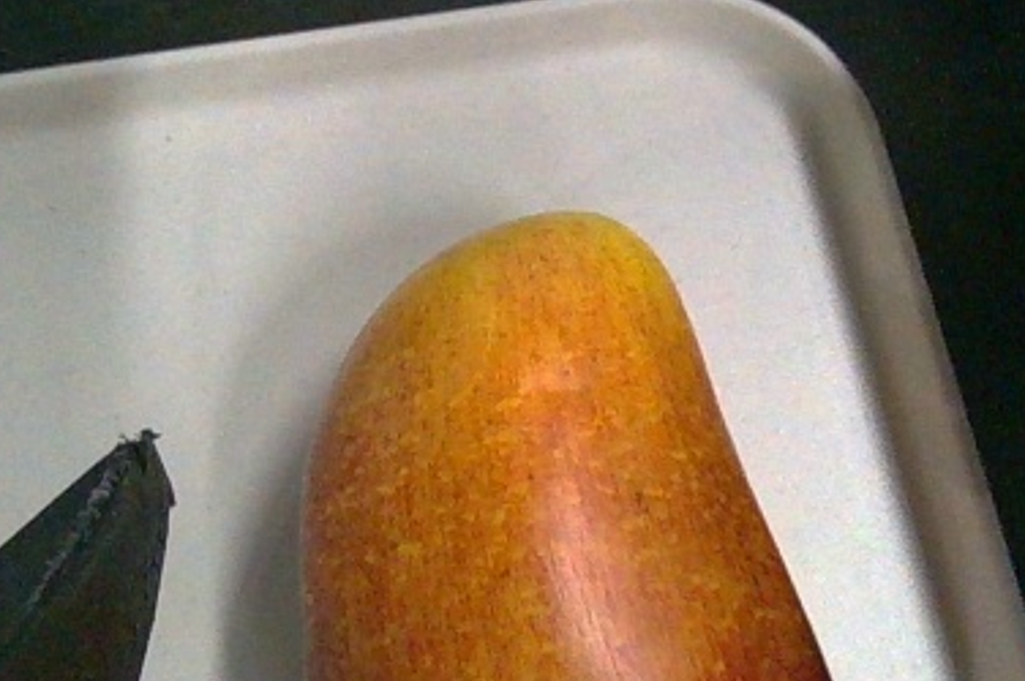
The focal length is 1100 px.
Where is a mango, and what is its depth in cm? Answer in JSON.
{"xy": [568, 666], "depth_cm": 10.6}
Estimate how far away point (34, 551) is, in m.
0.08
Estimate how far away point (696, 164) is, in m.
0.19
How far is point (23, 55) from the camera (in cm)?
20.6
